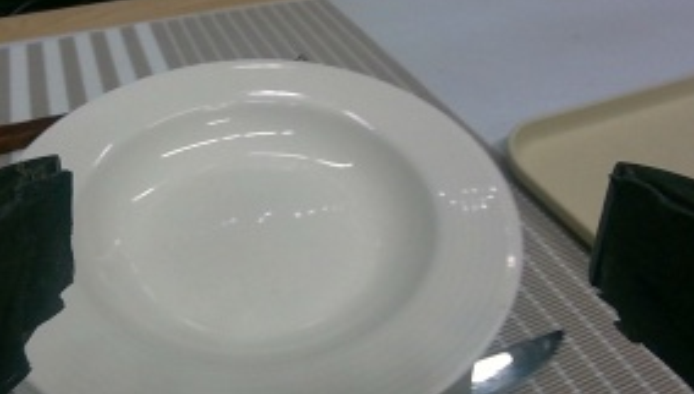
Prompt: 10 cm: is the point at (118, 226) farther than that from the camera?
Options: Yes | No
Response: Yes

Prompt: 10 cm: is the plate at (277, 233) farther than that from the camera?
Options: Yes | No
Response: Yes

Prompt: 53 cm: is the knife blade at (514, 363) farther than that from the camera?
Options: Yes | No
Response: No

